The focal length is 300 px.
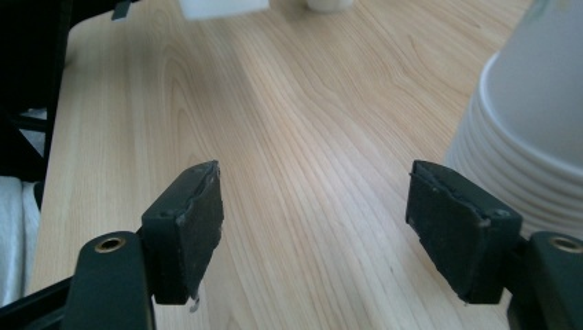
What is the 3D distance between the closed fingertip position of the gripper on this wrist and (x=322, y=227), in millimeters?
83

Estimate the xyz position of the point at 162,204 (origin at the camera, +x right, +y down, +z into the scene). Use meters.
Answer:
(-0.031, 0.009, 0.074)

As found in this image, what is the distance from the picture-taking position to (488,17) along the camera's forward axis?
0.28 m

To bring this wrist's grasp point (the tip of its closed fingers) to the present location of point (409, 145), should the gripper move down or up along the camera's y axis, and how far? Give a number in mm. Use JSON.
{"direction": "up", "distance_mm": 23}

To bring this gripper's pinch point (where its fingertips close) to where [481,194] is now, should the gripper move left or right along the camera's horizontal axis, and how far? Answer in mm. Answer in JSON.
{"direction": "right", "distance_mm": 41}

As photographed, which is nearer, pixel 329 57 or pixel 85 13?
pixel 329 57

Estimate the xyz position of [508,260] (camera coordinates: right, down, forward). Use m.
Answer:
(0.049, 0.021, 0.067)

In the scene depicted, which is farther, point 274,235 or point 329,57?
point 329,57

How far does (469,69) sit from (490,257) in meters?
0.23

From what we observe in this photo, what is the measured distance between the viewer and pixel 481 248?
67 millimetres

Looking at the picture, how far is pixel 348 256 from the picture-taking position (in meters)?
0.18

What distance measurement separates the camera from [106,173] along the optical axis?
0.25 metres

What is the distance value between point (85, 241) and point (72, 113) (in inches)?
6.26

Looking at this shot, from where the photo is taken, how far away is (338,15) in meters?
0.32

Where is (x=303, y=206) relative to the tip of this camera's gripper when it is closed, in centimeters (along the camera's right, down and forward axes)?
(0.0, 1.9, 8.7)

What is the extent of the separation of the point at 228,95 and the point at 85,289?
24.0 cm

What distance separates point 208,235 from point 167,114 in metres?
0.22

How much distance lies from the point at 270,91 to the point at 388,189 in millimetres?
138

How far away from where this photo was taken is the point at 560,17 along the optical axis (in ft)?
0.24

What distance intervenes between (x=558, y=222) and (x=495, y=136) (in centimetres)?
3.8

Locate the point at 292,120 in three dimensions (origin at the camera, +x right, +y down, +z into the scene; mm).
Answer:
(2, -37, 245)

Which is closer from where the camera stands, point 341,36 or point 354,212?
point 354,212

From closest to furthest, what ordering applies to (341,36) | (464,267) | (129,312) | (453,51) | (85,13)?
(129,312) < (464,267) < (453,51) < (341,36) < (85,13)

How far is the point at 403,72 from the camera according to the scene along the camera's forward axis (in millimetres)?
256

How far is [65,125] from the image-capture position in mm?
292

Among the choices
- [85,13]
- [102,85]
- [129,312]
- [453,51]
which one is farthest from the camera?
[85,13]

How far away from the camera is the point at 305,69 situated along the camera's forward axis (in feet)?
0.91
